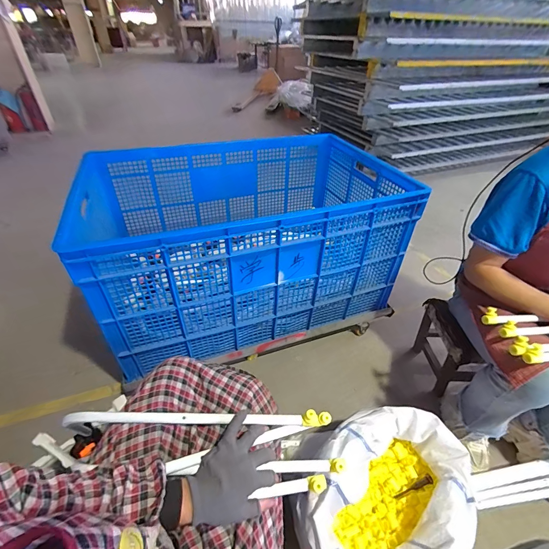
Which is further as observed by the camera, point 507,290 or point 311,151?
point 311,151

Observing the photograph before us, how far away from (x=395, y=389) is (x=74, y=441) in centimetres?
95.9

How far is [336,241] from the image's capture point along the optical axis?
89.6cm

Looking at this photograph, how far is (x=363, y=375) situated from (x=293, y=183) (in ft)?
3.134

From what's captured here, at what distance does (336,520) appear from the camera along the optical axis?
0.644 m

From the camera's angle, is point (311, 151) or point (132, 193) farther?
point (311, 151)

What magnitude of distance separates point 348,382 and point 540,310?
0.604 meters

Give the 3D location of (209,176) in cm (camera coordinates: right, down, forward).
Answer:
(-28.5, -43.0, 129.5)

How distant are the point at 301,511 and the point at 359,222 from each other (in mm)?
731

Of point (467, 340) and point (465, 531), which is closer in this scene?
point (465, 531)

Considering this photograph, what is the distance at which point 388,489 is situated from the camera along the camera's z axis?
72.1 centimetres

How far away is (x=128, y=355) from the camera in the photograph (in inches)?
34.76

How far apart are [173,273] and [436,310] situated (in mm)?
848

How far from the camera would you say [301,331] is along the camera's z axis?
1.127 m

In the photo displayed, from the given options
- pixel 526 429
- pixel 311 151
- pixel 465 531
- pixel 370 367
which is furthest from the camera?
pixel 311 151

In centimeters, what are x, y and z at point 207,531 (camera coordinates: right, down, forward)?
(-9.4, 35.8, 41.3)

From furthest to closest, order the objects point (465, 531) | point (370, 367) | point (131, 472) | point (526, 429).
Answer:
1. point (370, 367)
2. point (526, 429)
3. point (465, 531)
4. point (131, 472)

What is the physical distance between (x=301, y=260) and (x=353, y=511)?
2.083 ft

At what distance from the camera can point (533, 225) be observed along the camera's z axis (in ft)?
2.225

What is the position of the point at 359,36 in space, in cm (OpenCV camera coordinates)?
(63.6, -179.2, 223.3)

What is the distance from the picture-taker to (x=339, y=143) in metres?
1.405

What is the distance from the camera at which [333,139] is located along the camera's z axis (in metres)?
1.402

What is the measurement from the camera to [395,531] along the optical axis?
65.4cm
